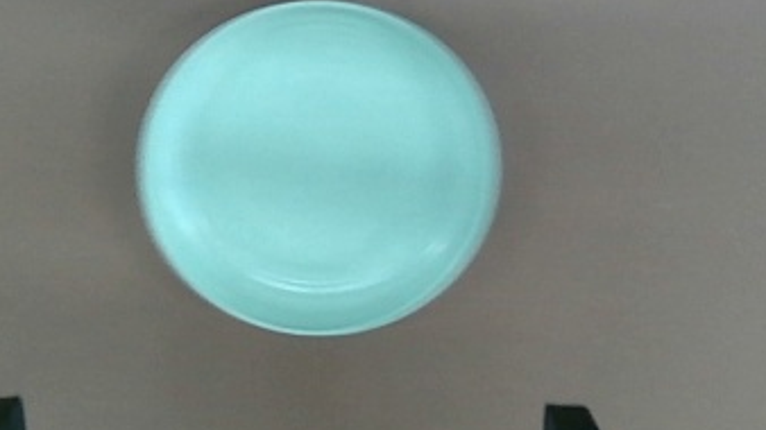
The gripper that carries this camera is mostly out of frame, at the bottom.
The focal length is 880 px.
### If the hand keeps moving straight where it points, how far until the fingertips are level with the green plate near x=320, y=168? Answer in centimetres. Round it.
35

